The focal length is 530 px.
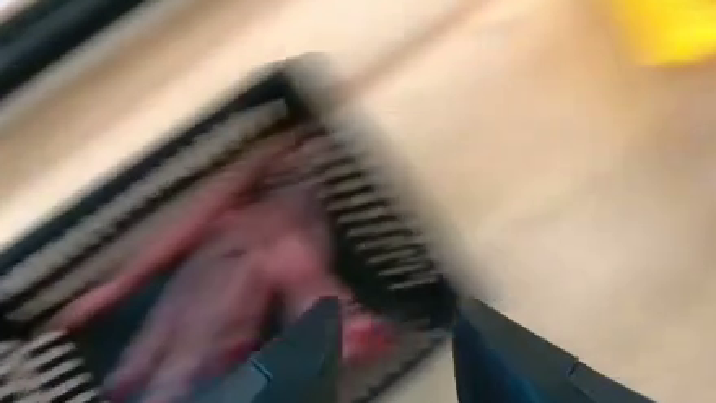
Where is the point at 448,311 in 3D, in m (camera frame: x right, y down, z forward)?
(0.032, 0.039, 0.183)

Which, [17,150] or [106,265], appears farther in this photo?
[17,150]

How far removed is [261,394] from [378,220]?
0.452 feet

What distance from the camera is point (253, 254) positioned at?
0.214m

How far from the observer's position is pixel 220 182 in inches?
8.28

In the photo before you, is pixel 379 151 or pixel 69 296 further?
pixel 379 151

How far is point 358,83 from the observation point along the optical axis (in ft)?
0.799

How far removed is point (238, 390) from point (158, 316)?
164 millimetres

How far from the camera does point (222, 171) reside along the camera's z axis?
0.678ft

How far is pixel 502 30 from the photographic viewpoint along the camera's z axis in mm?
252

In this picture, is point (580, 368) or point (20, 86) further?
point (20, 86)

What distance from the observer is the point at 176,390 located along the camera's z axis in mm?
207

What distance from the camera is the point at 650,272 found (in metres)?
0.232

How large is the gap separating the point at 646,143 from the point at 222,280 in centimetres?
20.0

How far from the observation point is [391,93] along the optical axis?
243 mm

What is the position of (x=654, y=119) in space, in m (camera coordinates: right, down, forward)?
(0.138, -0.038, 0.246)

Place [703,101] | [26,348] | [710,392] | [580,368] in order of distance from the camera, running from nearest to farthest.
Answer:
1. [580,368]
2. [26,348]
3. [710,392]
4. [703,101]

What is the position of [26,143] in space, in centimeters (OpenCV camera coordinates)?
(-14.6, -2.5, 23.1)

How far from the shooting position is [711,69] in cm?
25.3

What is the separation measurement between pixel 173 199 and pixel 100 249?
0.109 ft

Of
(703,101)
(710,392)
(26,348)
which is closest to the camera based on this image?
(26,348)

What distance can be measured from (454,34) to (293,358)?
20.9cm

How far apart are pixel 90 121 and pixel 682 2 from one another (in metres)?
0.252
